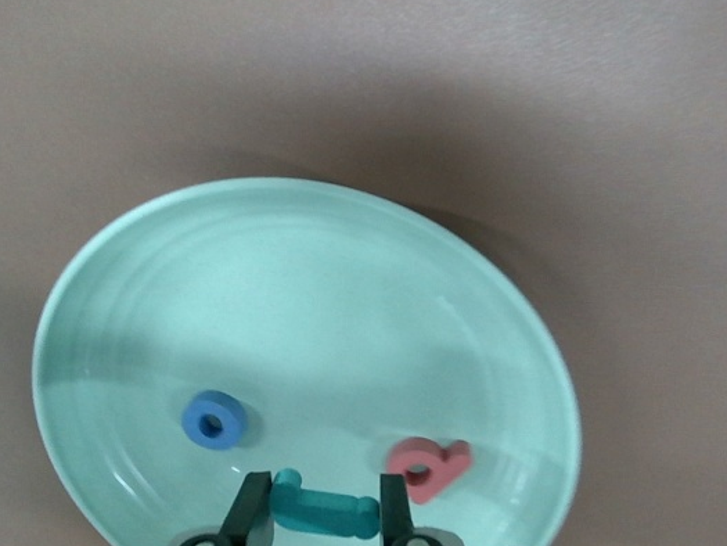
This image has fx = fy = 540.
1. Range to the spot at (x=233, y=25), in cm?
~16.8 cm
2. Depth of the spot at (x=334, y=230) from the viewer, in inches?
~6.9 in
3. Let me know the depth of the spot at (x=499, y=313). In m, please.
~0.172 m
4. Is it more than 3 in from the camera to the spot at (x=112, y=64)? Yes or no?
yes
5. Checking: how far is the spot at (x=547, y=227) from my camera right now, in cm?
~17.9 cm
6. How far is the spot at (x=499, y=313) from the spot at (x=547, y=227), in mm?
~34 mm
